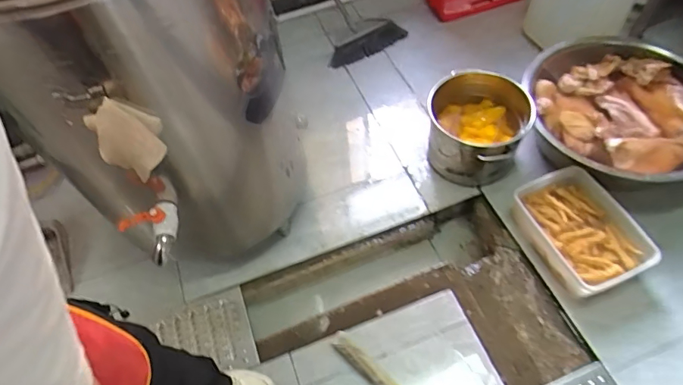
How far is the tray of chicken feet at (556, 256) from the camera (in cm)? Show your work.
Opposite edges: (537, 177), (622, 283)
Real size ~ 39.9 cm
Apparent size = sqrt((622 - 537)**2 + (283 - 177)**2) = 136 px
Focal length ~ 450 px
Depth = focal length * real size / apparent size = 450 * 39.9 / 136 = 132.0 cm
